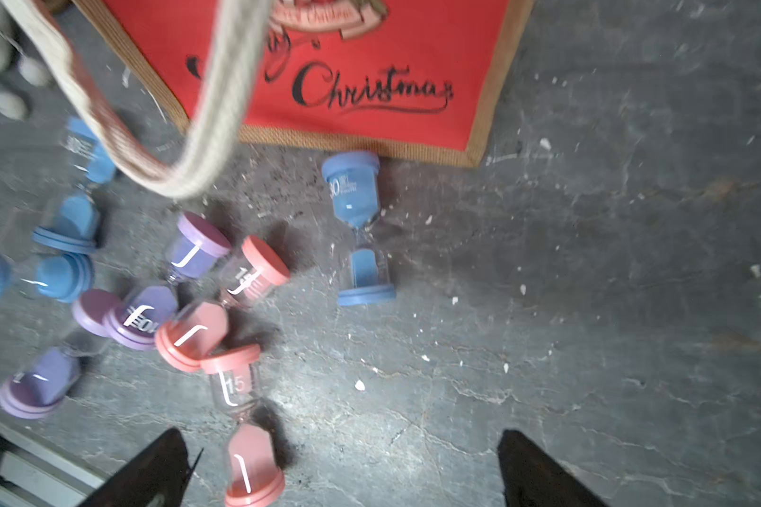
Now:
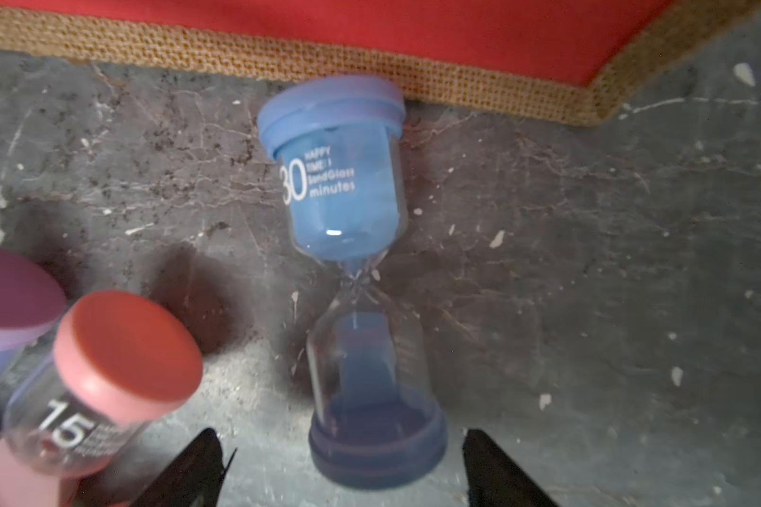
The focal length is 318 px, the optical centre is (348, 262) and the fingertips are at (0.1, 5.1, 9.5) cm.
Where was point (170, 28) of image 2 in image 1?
[285, 129]
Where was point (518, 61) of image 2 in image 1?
[432, 141]
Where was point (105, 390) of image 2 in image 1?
[261, 262]
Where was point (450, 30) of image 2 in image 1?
[401, 130]
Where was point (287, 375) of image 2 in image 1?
[327, 284]
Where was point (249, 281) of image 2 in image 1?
[311, 238]
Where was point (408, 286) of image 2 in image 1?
[386, 241]
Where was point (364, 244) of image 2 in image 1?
[362, 212]
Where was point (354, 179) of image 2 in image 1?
[357, 186]
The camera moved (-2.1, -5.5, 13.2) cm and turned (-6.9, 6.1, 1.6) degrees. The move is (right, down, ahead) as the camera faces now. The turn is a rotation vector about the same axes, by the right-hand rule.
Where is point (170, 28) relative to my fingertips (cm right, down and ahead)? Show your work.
Same point in image 1: (285, 129)
Lens distortion: small
Corrected for the turn = (285, 129) rotated by (6.9, -6.1, -1.6) degrees = (239, 79)
Shift in x = 239 - 170 = 69 px
Pixels from centre = 239 - 348 = -109 px
Depth = (focal length * move right - pixels from centre * move ahead) / shift = (318 * (-2.1) - (-109) * 13.2) / 69 = (-667.8 - (-1438.8)) / 69 = 771 / 69 = 11.2 cm
Right of the camera ~ -6.3 cm
Down from the camera ~ -7.7 cm
From the fingertips = (right, down, depth) - fingertips = (-6.3, -7.7, 11.2) - (0.1, 5.1, 9.5) = (-6.4, -12.8, 1.7) cm
If I closed now, would that point be between the fingertips? no
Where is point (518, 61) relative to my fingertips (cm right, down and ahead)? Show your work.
Same point in image 1: (432, 141)
Lens distortion: small
Corrected for the turn = (432, 141) rotated by (6.9, -6.1, -1.6) degrees = (396, 96)
Shift in x = 396 - 518 = -122 px
Pixels from centre = 396 - 348 = 48 px
Depth = (focal length * move right - pixels from centre * move ahead) / shift = (318 * (-2.1) - 48 * 13.2) / (-122) = (-667.8 - 633.6) / (-122) = -1301.4 / (-122) = 10.7 cm
Right of the camera ~ 5.7 cm
Down from the camera ~ -6.3 cm
From the fingertips = (right, down, depth) - fingertips = (5.7, -6.3, 10.7) - (0.1, 5.1, 9.5) = (5.6, -11.4, 1.2) cm
If I closed now, would that point be between the fingertips? no
